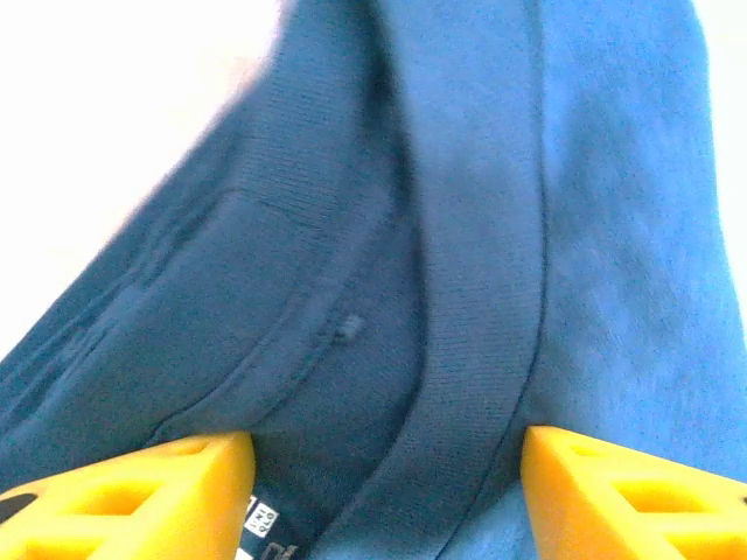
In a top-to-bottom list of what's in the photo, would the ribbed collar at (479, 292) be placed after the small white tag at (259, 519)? no
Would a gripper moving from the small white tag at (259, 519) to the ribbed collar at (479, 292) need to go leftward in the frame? no
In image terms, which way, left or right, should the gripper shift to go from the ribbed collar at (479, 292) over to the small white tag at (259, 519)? left
